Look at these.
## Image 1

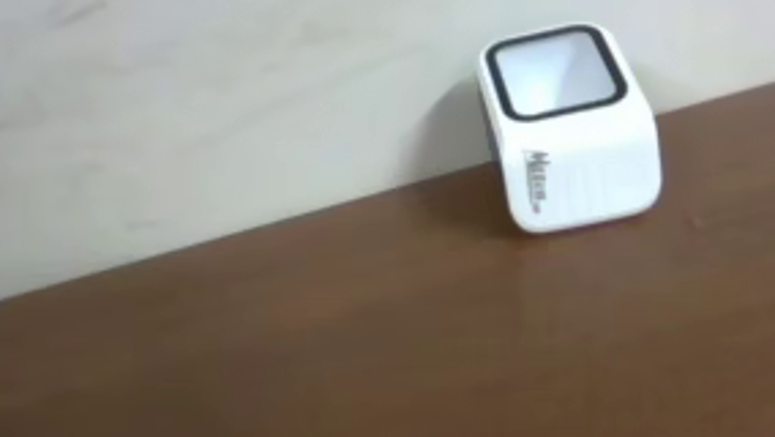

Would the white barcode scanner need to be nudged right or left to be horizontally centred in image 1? left
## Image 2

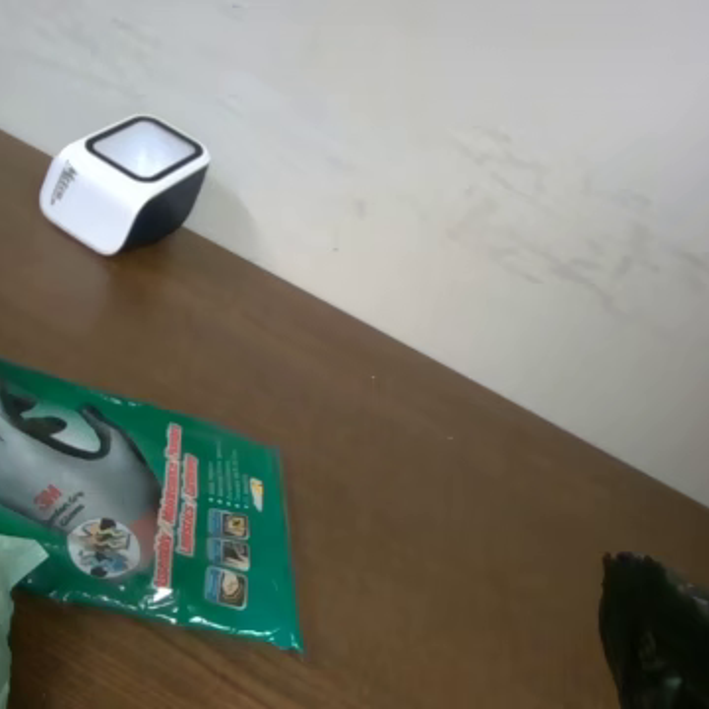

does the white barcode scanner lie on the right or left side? left
